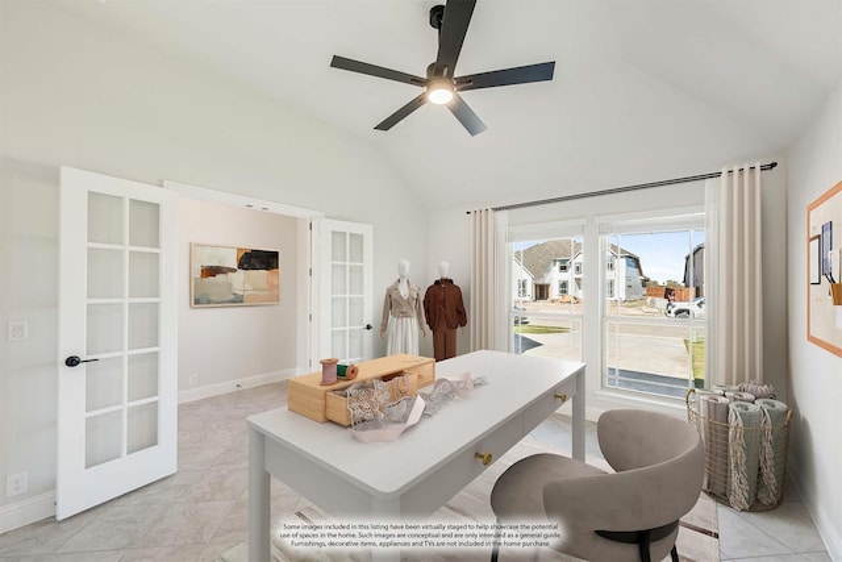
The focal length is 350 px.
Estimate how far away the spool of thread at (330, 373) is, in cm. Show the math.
Edges: (328, 358), (328, 385)
Actual span: about 9.6 cm
Span in pixels = 385 - 358 = 27 px
Depth = focal length * actual span / span in pixels = 350 * 9.6 / 27 = 124.4 cm
